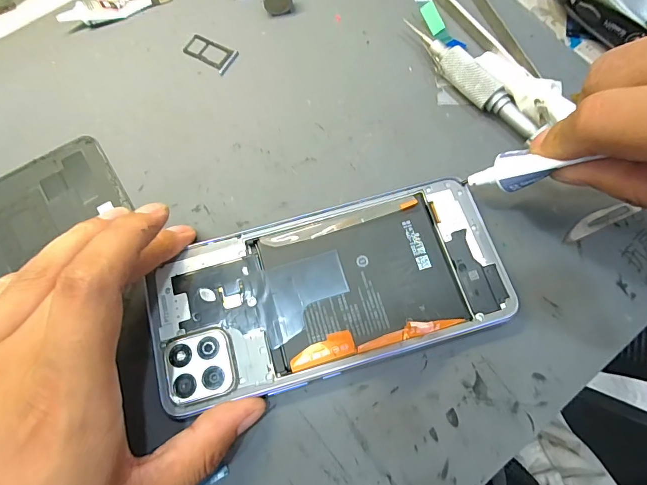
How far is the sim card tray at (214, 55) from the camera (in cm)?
22.5
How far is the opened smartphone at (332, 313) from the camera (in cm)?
17.3
